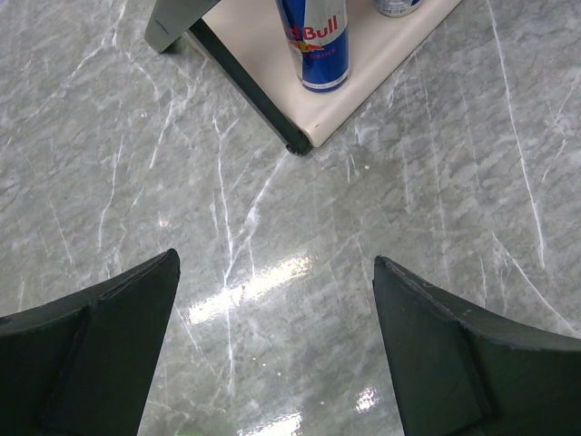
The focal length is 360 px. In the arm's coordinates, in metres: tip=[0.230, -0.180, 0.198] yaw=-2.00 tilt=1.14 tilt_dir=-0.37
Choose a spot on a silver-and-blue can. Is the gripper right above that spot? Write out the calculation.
Silver-and-blue can: pixel (313, 23)
Spot straight below the gripper: (311, 291)
Gap right in the image: about 0.012 m
Gap up in the image: about 0.184 m
Image right, in the arm's axes = (cos(yaw), sin(yaw)) = (cos(-2.00), sin(-2.00)) = (-0.416, -0.909)
Image up, in the arm's axes = (-sin(yaw), cos(yaw)) = (0.909, -0.416)
Move = gap right * image right + gap up * image up = 0.012 * (-0.416, -0.909) + 0.184 * (0.909, -0.416) = (0.162, -0.087) m
New position = tip + move = (0.230, -0.180) + (0.162, -0.087) = (0.392, -0.267) m
Distance to move = sqrt(0.162^2 + (-0.087)^2) = 0.184 m
Lined up (within 0.02 m)? 0.184 >= 0.02, so no
